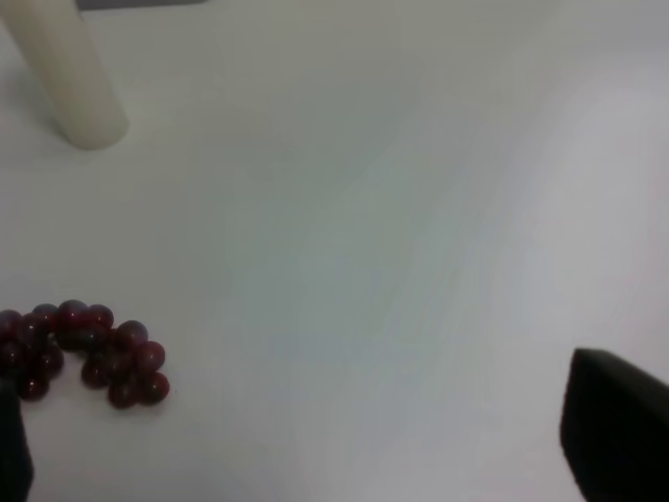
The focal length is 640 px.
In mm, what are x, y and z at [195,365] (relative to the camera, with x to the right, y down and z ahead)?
(-88, 62, 393)

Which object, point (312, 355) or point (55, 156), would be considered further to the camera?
point (55, 156)

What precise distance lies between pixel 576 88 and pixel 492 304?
0.21m

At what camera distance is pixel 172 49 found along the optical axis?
0.56m

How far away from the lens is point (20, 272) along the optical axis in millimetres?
441

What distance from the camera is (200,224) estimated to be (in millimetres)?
452

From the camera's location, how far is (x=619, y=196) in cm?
43.9

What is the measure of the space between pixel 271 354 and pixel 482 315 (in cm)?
13.2

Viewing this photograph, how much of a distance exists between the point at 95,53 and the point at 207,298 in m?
0.19

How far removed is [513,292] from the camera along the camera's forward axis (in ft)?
1.33

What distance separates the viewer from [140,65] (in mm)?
551

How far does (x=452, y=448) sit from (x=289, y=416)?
0.306 feet

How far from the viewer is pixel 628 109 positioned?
0.48 metres

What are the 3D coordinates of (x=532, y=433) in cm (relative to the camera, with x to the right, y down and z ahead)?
(10.6, 9.3, 35.6)

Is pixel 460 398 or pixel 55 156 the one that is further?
pixel 55 156

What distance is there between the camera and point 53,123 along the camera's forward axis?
0.52 metres

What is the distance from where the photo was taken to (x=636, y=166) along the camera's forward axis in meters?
0.45

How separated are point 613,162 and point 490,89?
0.11m

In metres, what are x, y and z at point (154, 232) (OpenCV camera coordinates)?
(-0.131, -0.022, 0.451)

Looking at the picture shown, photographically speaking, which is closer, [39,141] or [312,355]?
[312,355]

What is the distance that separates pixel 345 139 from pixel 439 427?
0.754ft
